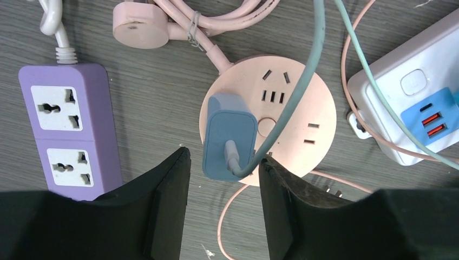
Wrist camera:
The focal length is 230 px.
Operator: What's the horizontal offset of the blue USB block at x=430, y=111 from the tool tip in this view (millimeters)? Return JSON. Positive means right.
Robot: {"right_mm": 143}
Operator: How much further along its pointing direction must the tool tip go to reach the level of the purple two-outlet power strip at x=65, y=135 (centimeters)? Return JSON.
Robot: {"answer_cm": 3.1}
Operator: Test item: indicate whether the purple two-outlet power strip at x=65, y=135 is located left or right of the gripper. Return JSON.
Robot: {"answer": "left"}
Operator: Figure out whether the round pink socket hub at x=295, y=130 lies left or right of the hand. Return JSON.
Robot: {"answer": "right"}
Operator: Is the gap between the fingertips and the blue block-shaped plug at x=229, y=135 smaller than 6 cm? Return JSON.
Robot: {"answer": true}
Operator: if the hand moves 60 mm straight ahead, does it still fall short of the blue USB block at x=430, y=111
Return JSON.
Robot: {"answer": false}
